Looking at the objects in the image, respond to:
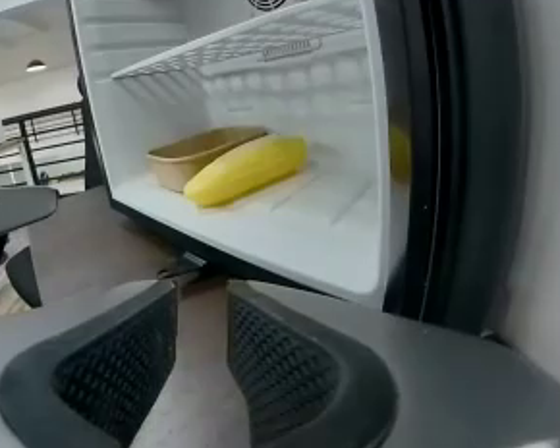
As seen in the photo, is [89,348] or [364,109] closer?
[89,348]

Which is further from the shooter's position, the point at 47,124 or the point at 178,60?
the point at 47,124

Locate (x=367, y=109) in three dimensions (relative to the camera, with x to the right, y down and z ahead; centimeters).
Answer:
(10.9, -13.0, 33.3)

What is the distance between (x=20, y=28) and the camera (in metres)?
2.243

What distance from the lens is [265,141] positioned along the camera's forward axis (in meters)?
0.327

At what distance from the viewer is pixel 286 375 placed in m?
0.097

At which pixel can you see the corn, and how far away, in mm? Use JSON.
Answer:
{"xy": [246, 168], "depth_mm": 307}

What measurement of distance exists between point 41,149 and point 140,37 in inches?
122.47

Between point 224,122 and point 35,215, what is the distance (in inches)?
14.77

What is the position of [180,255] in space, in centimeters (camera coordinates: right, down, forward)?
(-11.4, 4.1, 33.9)

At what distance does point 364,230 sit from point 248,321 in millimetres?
155

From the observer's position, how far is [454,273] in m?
0.108

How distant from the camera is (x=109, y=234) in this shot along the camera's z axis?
39.8 centimetres

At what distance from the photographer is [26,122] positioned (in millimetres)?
2183

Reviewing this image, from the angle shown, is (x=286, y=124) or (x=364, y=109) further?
(x=286, y=124)

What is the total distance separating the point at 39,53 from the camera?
255.7cm

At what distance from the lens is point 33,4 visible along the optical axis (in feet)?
5.746

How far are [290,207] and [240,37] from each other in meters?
0.167
